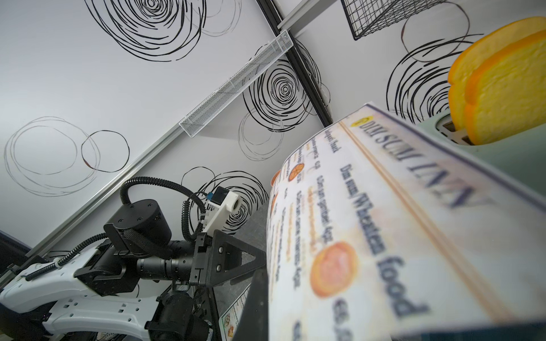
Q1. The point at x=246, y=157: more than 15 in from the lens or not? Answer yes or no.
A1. Yes

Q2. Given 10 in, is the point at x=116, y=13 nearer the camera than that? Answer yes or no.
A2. No

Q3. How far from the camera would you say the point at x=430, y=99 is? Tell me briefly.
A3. Roughly 19.6 in from the viewpoint.

